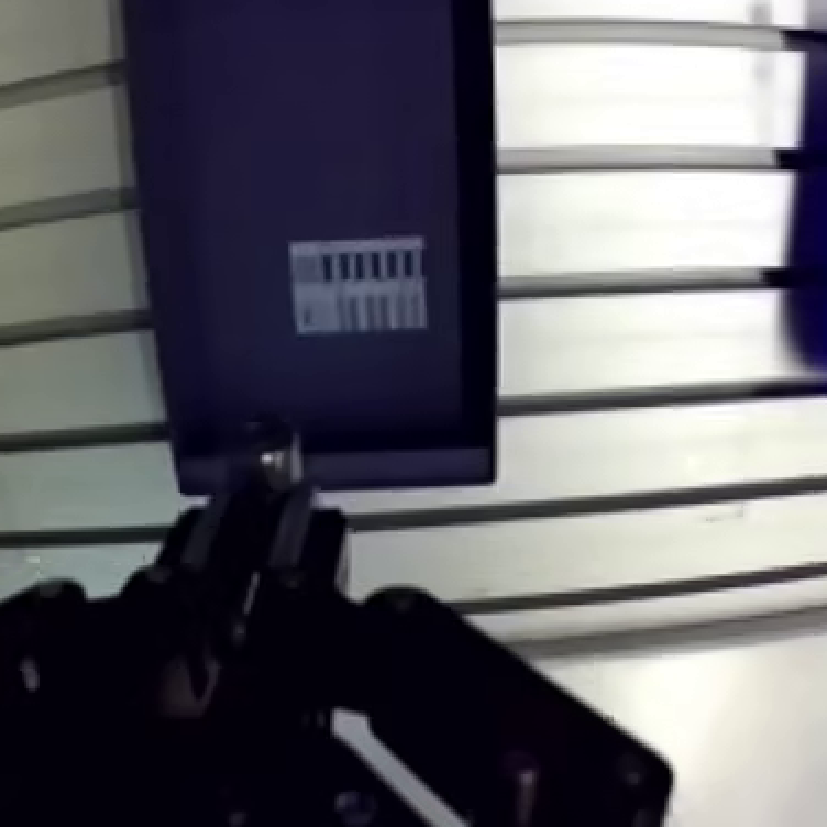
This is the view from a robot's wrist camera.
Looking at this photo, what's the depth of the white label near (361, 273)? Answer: 31.5 centimeters
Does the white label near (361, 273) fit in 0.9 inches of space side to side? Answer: No
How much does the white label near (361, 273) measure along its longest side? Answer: 5.0 centimeters
